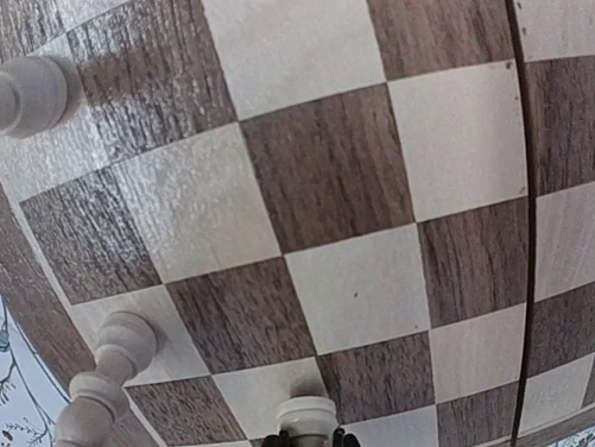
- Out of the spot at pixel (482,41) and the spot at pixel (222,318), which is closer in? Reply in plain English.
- Of the two, the spot at pixel (482,41) and the spot at pixel (222,318), the one nearest the camera is the spot at pixel (482,41).
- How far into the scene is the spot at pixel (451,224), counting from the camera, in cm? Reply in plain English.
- The depth at the spot at pixel (451,224) is 8.5 cm.
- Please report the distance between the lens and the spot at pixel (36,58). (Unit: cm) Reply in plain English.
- From the lens, the spot at pixel (36,58) is about 6.7 cm away.
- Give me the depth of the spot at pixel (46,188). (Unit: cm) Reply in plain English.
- Relative to the camera, the spot at pixel (46,188) sits at a depth of 8.3 cm.
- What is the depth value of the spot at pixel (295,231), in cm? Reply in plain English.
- Looking through the camera, the spot at pixel (295,231) is about 8.6 cm away.
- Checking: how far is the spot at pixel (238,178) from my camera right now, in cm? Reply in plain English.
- Seen from the camera, the spot at pixel (238,178) lies at a depth of 8.2 cm.
